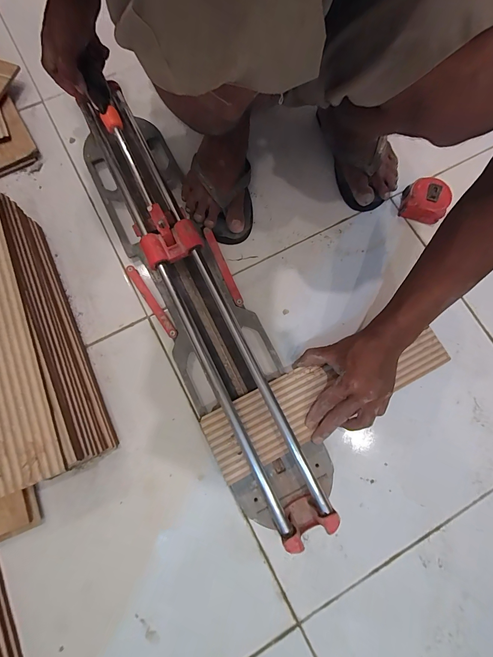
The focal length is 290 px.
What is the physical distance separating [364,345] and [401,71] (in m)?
0.282

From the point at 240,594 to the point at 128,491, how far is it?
0.709 feet

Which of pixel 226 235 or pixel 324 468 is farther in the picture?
pixel 226 235

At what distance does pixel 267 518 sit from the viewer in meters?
0.414

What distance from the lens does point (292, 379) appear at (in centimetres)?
45.3

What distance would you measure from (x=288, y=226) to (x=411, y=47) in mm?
339

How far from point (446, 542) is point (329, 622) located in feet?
0.672

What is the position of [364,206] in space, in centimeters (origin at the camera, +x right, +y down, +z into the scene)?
(21.8, -22.6, 54.2)

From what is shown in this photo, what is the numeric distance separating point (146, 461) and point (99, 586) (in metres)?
0.171

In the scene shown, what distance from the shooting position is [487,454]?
1.541 ft

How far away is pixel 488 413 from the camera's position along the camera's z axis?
18.93 inches

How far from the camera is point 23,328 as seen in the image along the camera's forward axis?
14.08 inches

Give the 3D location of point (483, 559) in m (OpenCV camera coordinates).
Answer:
(0.346, 0.337, 0.437)

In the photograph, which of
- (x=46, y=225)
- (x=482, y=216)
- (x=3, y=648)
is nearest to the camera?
(x=482, y=216)

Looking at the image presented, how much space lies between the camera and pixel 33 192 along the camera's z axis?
0.529 meters

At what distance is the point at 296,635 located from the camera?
1.356 ft

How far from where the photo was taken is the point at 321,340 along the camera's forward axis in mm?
493

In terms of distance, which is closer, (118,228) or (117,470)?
(117,470)

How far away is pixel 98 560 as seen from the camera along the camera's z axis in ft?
1.370

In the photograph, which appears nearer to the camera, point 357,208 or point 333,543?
point 333,543

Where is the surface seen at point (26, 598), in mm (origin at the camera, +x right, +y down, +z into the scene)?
(-300, 368, 402)

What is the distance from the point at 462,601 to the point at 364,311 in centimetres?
44.0

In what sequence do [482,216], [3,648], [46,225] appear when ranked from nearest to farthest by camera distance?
1. [482,216]
2. [3,648]
3. [46,225]
